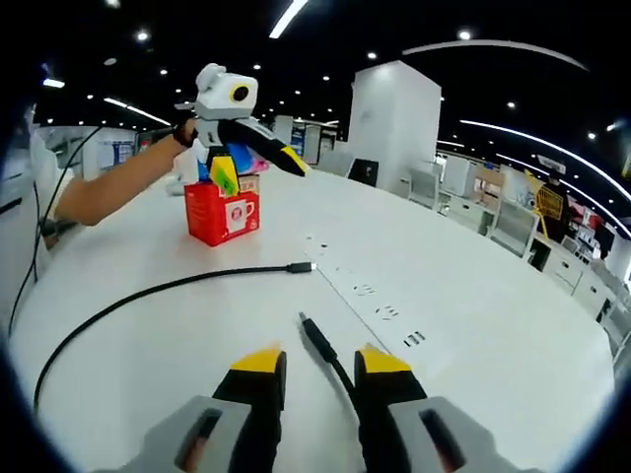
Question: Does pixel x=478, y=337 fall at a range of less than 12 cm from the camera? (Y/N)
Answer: N

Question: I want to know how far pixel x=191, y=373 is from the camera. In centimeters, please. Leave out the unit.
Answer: 11.6

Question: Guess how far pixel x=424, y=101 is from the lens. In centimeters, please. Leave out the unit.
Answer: 224.7

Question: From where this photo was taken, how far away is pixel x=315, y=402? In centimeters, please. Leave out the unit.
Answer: 11.6

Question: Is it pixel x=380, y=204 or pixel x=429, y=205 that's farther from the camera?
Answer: pixel x=429, y=205

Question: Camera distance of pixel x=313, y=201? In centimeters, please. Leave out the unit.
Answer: 59.3

